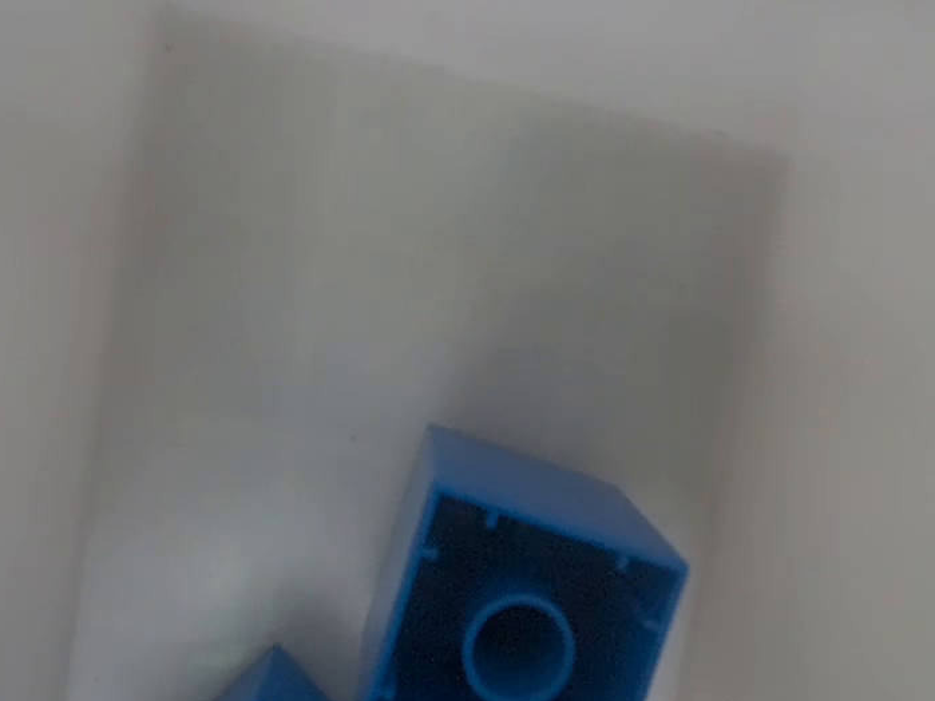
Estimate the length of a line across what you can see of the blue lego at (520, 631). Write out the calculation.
Physical size ≈ 3.5 cm
Edges: (379, 585), (651, 675)
Apparent size = √((651 - 379)² + (675 - 585)²) = 287 px
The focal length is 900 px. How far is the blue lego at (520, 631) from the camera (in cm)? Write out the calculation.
Depth = focal length · physical size / apparent size = 900 · 3.5 / 287 = 11.0 cm
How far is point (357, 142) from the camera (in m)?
0.136
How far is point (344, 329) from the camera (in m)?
0.139
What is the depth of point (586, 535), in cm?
10.5
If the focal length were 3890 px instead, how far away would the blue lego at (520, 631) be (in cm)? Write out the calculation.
Depth = focal length · physical size / apparent size = 3890 · 3.5 / 287 = 47.4 cm
